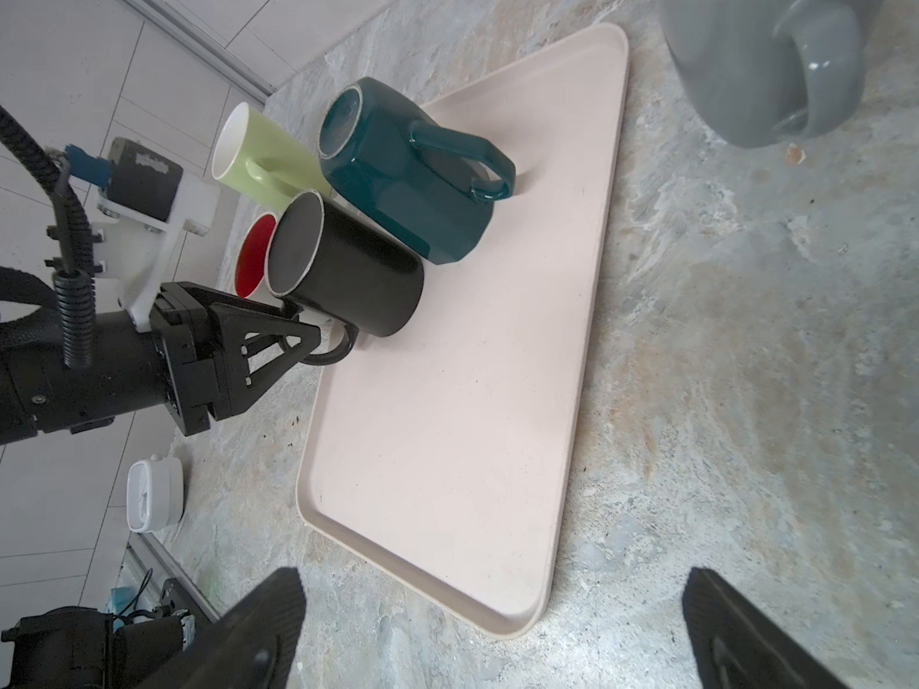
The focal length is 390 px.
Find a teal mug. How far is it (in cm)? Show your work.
Position in the image: (412, 192)
Edge pixels: (373, 219), (438, 125)
Span in the image = sqrt((438 - 373)^2 + (219 - 125)^2) = 114 px
Real span: about 7.4 cm
Distance = focal length * real span / span in the image = 390 * 7.4 / 114 = 25.3 cm
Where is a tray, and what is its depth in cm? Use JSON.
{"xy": [466, 415], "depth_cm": 29.0}
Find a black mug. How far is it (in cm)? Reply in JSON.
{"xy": [363, 289], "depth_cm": 31.1}
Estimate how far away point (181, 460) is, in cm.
60.3
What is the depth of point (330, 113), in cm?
26.1
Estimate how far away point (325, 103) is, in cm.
57.1
